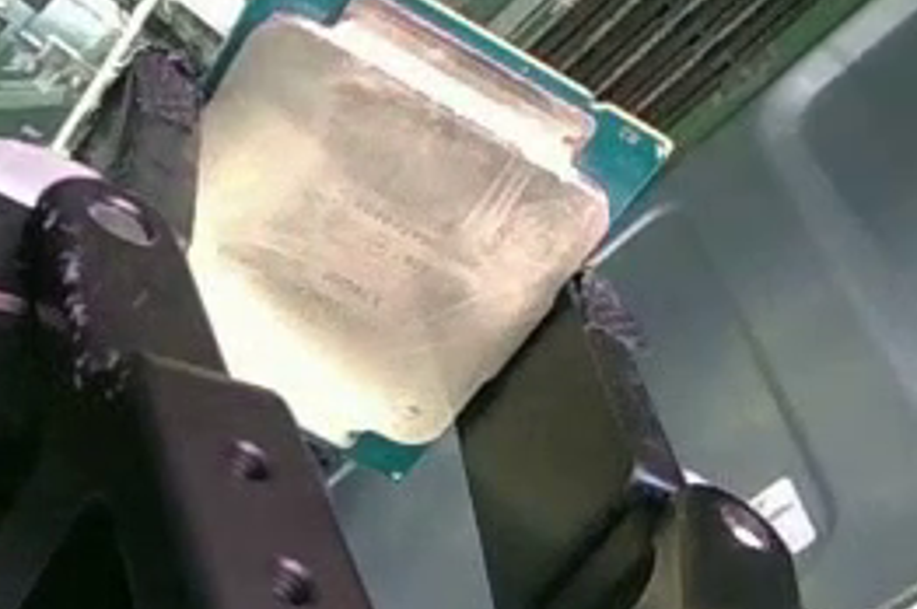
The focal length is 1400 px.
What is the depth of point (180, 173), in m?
0.128
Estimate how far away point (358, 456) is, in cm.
16.1
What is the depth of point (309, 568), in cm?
8.0
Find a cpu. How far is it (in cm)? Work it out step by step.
Pixel: (393, 229)
Edges: (200, 115), (544, 317)
Size in the image = √((544 − 200)² + (317 − 115)²) = 399 px
Physical size ≈ 4.3 cm
Distance = focal length × physical size / size in the image = 1400 × 4.3 / 399 = 15.1 cm
